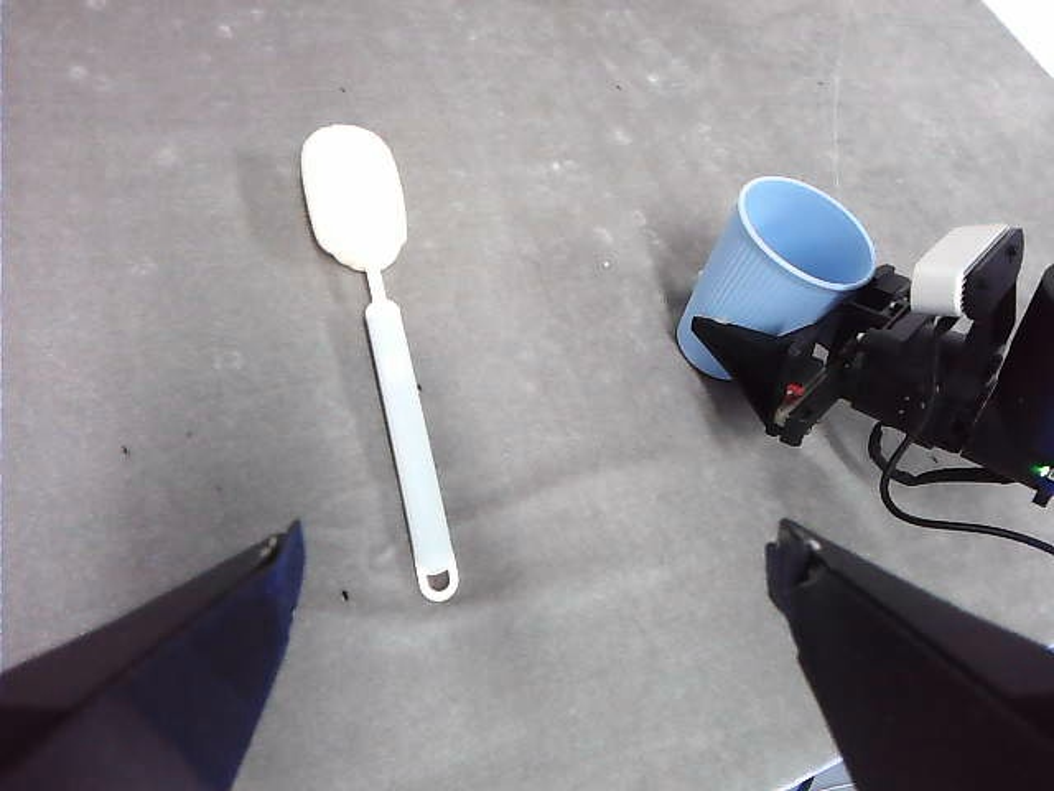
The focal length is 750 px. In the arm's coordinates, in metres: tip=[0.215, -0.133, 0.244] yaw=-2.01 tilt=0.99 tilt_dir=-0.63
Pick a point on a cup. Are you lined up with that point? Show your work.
Cup: at (774, 272)
Going straight down, the gripper lands at: (385, 764)
Offset right in the picture ≈ 0.158 m
Offset up in the picture ≈ 0.218 m
Picture right, in the arm's axes = (cos(yaw), sin(yaw)) = (cos(-2.01), sin(-2.01)) = (-0.425, -0.905)
Picture up, in the arm's axes = (-sin(yaw), cos(yaw)) = (0.905, -0.425)
Move = offset right · picture right + offset up · picture up = 0.158 · (-0.425, -0.905) + 0.218 · (0.905, -0.425) = (0.130, -0.236) m
Goal = tip + move = (0.215, -0.133) + (0.130, -0.236) = (0.345, -0.369) m
Length of the move = √(0.130² + (-0.236)²) = 0.269 m
Lined up (within 0.02 m)? 0.269 ≥ 0.02, so no
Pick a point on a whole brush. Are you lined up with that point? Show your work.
Whole brush: at (404, 414)
Going straight down, the gripper lands at: (385, 764)
Offset right in the picture ≈ -0.012 m (measured in the arm's xy plane; from this camera angle, the point appears right of the landing spot)
Offset up in the picture ≈ 0.161 m
Picture right, in the arm's axes = (cos(yaw), sin(yaw)) = (cos(-2.01), sin(-2.01)) = (-0.425, -0.905)
Picture up, in the arm's axes = (-sin(yaw), cos(yaw)) = (0.905, -0.425)
Move = offset right · picture right + offset up · picture up = -0.012 · (-0.425, -0.905) + 0.161 · (0.905, -0.425) = (0.151, -0.058) m
Goal = tip + move = (0.215, -0.133) + (0.151, -0.058) = (0.366, -0.191) m
Length of the move = √(0.151² + (-0.058)²) = 0.162 m
Lined up (within 0.02 m)? 0.162 ≥ 0.02, so no
